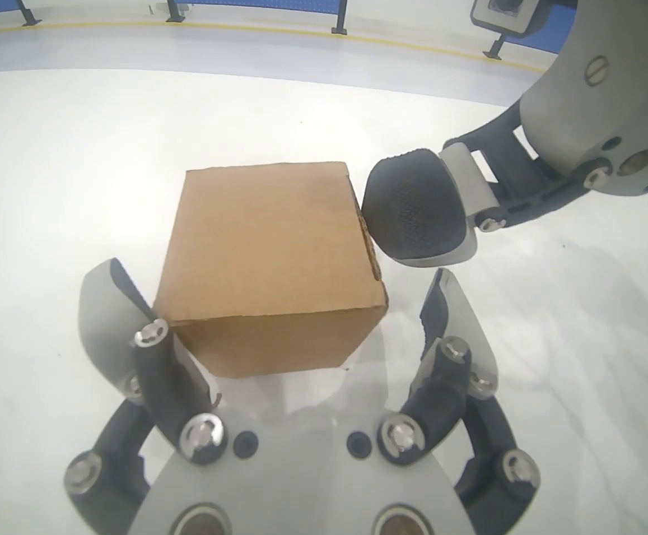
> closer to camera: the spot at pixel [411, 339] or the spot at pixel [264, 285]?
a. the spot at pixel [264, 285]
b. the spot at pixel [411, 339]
a. the spot at pixel [264, 285]
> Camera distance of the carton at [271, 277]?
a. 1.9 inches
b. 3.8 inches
b. 3.8 inches
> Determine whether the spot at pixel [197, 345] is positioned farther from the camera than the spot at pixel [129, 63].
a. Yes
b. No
b. No
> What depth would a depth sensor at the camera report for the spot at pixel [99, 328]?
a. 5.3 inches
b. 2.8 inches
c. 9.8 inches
b. 2.8 inches
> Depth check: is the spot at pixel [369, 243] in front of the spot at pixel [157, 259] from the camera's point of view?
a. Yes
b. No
a. Yes
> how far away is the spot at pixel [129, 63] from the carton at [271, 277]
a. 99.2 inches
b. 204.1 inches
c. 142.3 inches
a. 99.2 inches
